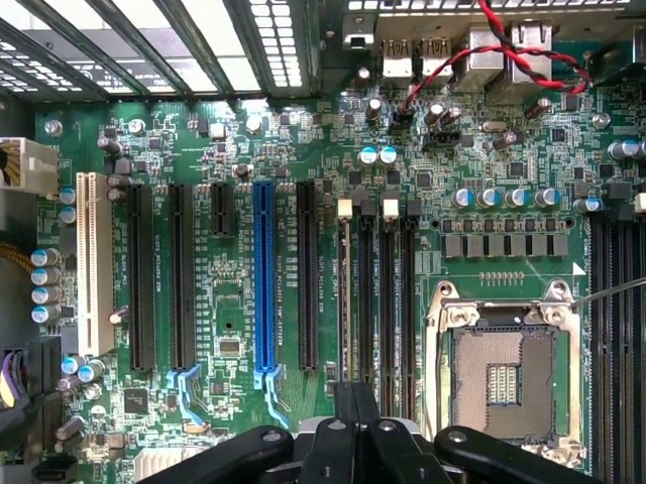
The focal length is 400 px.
Q: I'd like to know the distance between pixel <487, 249> and the open processor socket at <502, 378>. (in centimeters) Leave out the unit.
A: 6.5
Q: Could you work out the distance between pixel <217, 112> and pixel <302, 58> in centimeters? Leave out the unit.
A: 6.1
Q: How much distance separates the camera from the open processor socket at <502, 378> in centimeters? Leave out the unit.
A: 19.4
